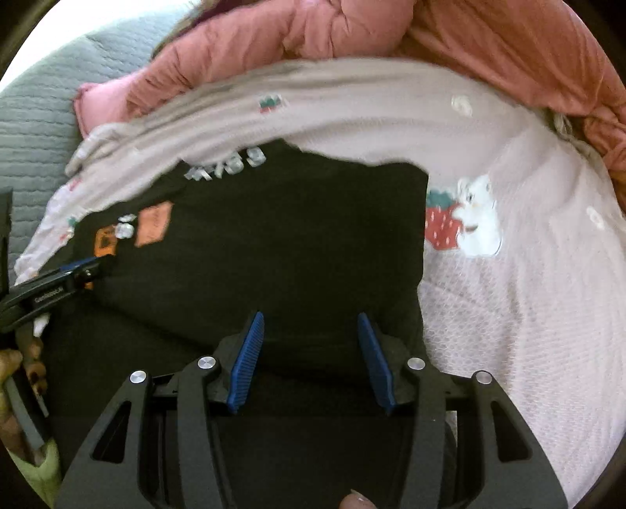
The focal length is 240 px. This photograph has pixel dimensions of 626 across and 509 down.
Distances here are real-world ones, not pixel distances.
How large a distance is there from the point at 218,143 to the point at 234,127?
1.63 inches

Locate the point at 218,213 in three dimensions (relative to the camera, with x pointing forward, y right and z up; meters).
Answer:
(0.194, -0.080, 0.038)

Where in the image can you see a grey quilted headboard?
(35, 125)

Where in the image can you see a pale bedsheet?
(527, 313)

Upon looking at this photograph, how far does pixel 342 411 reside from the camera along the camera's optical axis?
101 millimetres

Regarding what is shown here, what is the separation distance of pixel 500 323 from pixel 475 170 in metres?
0.15

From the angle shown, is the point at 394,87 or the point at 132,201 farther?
the point at 394,87

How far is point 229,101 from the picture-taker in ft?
1.14

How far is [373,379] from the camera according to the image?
81 mm

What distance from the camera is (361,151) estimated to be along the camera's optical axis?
0.712 ft

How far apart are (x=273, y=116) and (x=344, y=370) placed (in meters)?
0.31

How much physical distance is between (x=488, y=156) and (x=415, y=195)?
130 mm

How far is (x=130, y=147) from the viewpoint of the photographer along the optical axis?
37.8 centimetres

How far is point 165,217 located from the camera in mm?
205

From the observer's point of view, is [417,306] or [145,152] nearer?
[417,306]

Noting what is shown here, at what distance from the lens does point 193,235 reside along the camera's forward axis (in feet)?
0.60

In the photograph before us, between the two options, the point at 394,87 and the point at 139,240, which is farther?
the point at 394,87

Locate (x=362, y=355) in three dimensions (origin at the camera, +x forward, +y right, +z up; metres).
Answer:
(0.111, 0.026, -0.049)

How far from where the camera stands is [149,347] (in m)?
0.13
